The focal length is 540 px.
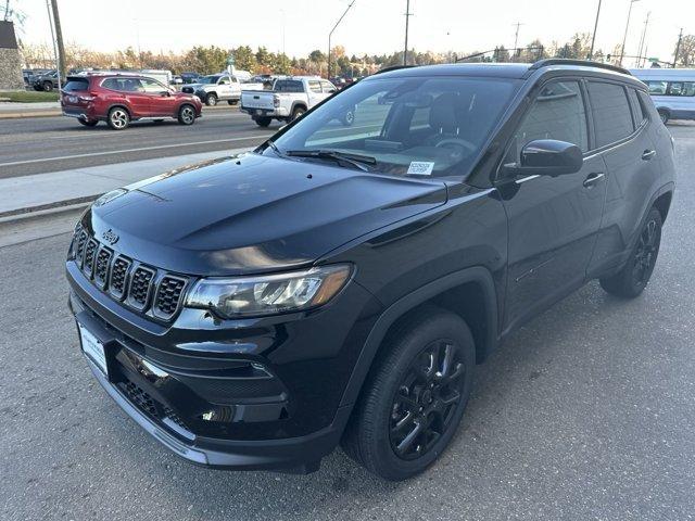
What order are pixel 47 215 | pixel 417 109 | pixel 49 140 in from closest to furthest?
pixel 417 109
pixel 47 215
pixel 49 140

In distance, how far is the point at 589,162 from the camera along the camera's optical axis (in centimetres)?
334

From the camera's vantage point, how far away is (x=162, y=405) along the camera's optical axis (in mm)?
2066

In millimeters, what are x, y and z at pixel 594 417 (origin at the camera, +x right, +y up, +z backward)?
(1365, -867, -3000)

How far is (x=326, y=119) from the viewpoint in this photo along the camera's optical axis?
3572 millimetres

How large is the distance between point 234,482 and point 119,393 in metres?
0.66

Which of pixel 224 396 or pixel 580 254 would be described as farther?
pixel 580 254

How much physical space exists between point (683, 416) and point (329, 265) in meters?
2.38

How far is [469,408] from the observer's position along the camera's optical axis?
305cm

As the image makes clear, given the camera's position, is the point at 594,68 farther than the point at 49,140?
No

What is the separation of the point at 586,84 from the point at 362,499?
2811mm

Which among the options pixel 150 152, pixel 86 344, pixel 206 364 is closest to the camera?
pixel 206 364

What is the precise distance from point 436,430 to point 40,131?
1819 cm

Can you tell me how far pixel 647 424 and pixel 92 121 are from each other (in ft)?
61.3

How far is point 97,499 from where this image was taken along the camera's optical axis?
7.79 ft

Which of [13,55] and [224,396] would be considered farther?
[13,55]

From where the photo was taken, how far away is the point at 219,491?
2.43 metres

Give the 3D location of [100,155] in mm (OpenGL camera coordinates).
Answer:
(-5337, 2264, -11727)

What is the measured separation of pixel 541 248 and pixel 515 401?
3.00ft

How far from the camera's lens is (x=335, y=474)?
100 inches

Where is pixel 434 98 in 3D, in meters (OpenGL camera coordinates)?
(0.52, 0.96, -3.20)

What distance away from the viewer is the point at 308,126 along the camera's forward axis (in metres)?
3.60

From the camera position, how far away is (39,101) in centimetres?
2927
